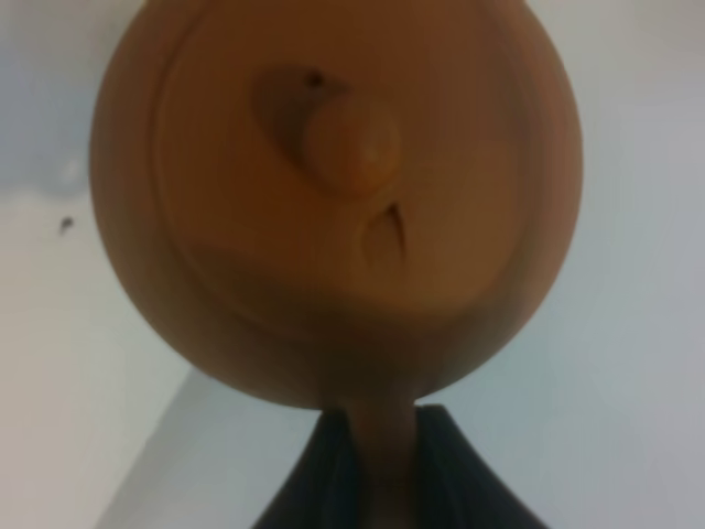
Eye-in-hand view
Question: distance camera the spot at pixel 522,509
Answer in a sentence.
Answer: From the lens, the spot at pixel 522,509 is about 3 inches away.

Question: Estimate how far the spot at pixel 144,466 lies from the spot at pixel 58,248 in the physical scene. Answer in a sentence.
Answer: The segment joining the spot at pixel 58,248 and the spot at pixel 144,466 has a length of 8 inches.

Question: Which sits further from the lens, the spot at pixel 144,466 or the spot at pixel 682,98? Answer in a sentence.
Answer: Given the spot at pixel 682,98 and the spot at pixel 144,466, the farther one from the lens is the spot at pixel 144,466.

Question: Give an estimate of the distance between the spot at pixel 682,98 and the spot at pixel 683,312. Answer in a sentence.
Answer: Measured point to point, the spot at pixel 682,98 and the spot at pixel 683,312 are 5 inches apart.

